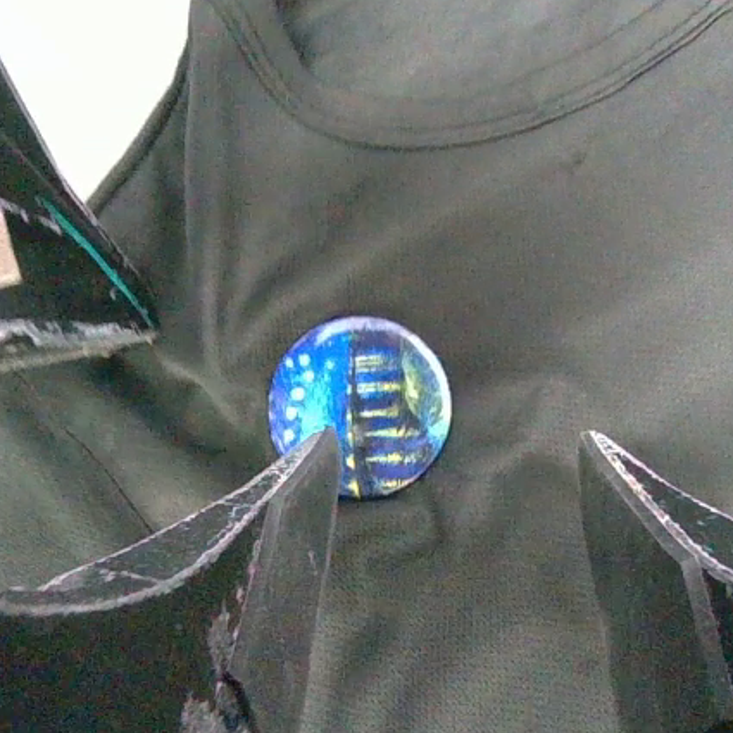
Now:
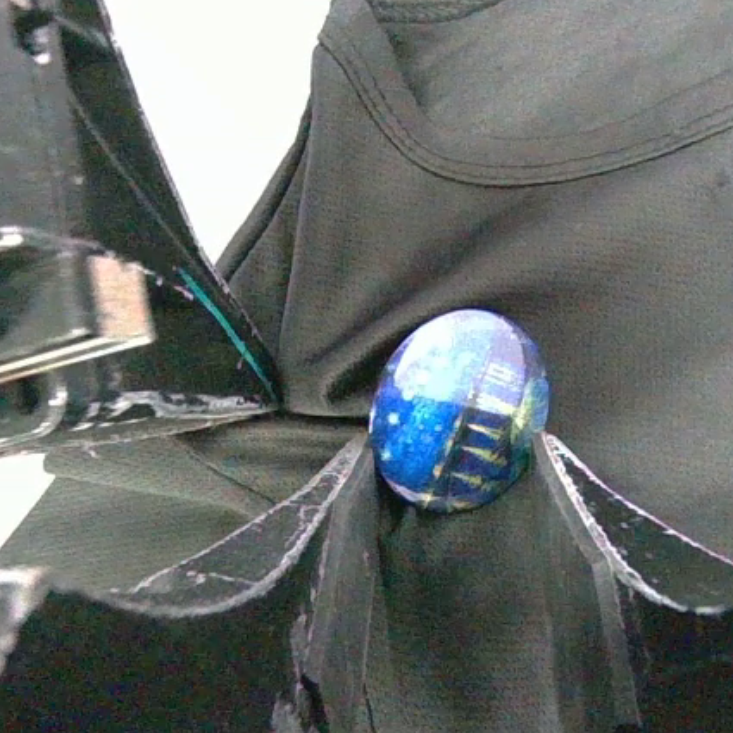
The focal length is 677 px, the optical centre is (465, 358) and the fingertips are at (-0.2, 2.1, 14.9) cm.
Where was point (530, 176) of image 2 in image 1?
[408, 139]
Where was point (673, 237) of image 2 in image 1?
[538, 206]
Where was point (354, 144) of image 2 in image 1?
[235, 94]
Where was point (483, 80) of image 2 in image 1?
[365, 38]
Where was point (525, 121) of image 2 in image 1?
[404, 83]
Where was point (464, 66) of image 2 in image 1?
[347, 23]
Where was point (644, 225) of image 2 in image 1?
[511, 197]
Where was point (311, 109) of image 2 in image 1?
[188, 55]
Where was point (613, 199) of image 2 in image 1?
[483, 170]
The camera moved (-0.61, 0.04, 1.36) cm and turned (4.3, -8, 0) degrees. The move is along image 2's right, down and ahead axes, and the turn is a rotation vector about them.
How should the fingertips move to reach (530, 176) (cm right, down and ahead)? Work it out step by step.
Match in image 1: (408, 139)
Lens distortion: small
Corrected for the turn = (408, 139) rotated by (-4.3, 8, 0) degrees = (503, 194)
Parallax in x = 503 − 530 = -27 px
Pixels from centre = 503 − 465 = 38 px
Depth = (focal length × move right − pixels from centre × move ahead) / parallax = (677 × (-0.61) − 38 × 1.36) / (-27) = (-412.97 − 51.68) / (-27) = -464.65 / (-27) = 17.2 cm
Right of the camera = (x − centre x) × depth / focal length = (530 − 465) × 17.2 / 677 = 1.7 cm
Down from the camera = (y − centre y) × depth / focal length = (176 − 358) × 17.2 / 677 = -4.6 cm
Offset = (right, down, depth) − fingertips = (1.7, -4.6, 17.2) − (-0.2, 2.1, 14.9) = (1.9, -6.7, 2.3) cm
Between the fingers? no
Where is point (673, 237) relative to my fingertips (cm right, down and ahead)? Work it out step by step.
Match in image 1: (538, 206)
Lens distortion: small
Corrected for the turn = (538, 206) rotated by (-4.3, 8, 0) degrees = (634, 256)
Parallax in x = 634 − 673 = -39 px
Pixels from centre = 634 − 465 = 169 px
Depth = (focal length × move right − pixels from centre × move ahead) / parallax = (677 × (-0.61) − 169 × 1.36) / (-39) = (-412.97 − 229.84) / (-39) = -642.81 / (-39) = 16.5 cm
Right of the camera = (x − centre x) × depth / focal length = (673 − 465) × 16.5 / 677 = 5.1 cm
Down from the camera = (y − centre y) × depth / focal length = (237 − 358) × 16.5 / 677 = -2.9 cm
Offset = (right, down, depth) − fingertips = (5.1, -2.9, 16.5) − (-0.2, 2.1, 14.9) = (5.3, -5.0, 1.6) cm
Between the fingers? no
